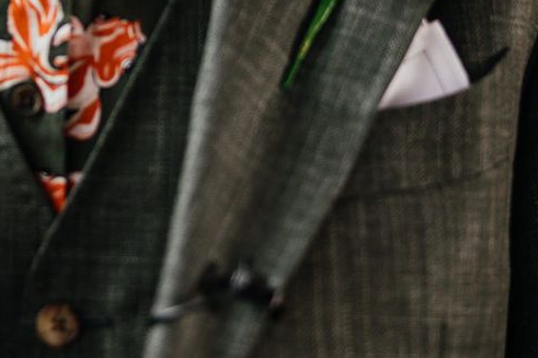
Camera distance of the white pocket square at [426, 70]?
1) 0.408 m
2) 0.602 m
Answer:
2)
